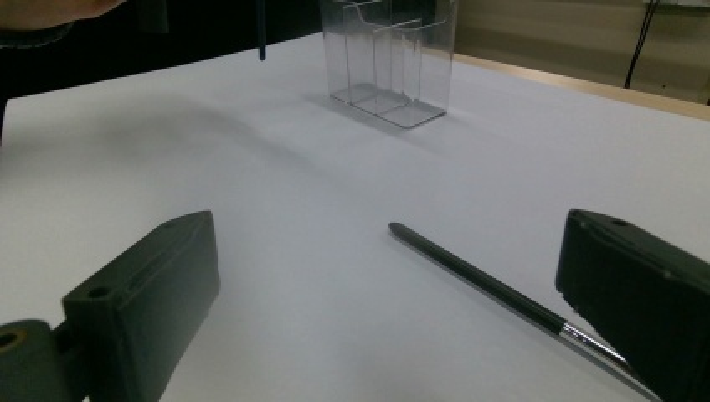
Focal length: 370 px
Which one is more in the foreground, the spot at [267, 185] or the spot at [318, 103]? the spot at [267, 185]
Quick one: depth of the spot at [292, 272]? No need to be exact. 20cm
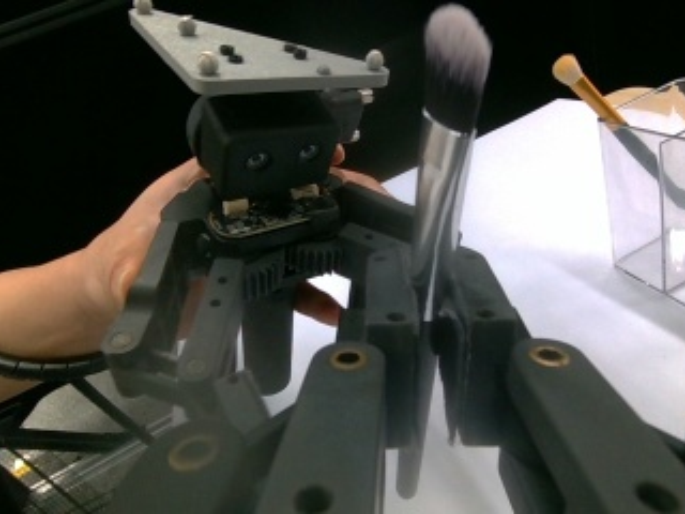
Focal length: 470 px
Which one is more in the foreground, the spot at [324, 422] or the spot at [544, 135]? the spot at [324, 422]
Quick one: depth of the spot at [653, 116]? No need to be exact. 24cm
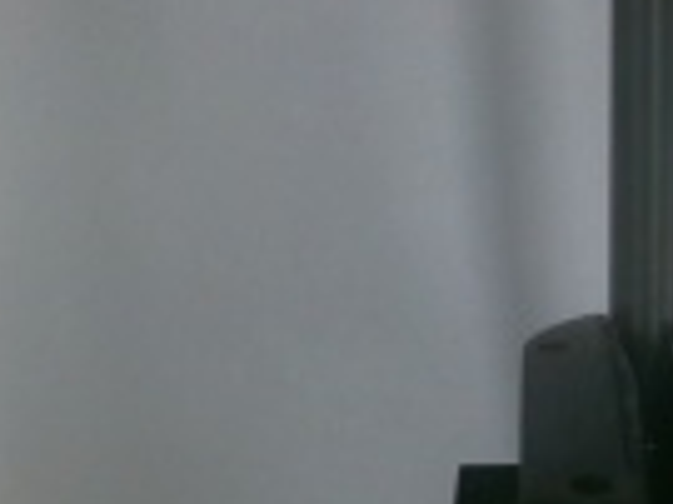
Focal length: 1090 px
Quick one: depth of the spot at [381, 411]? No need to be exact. 17cm
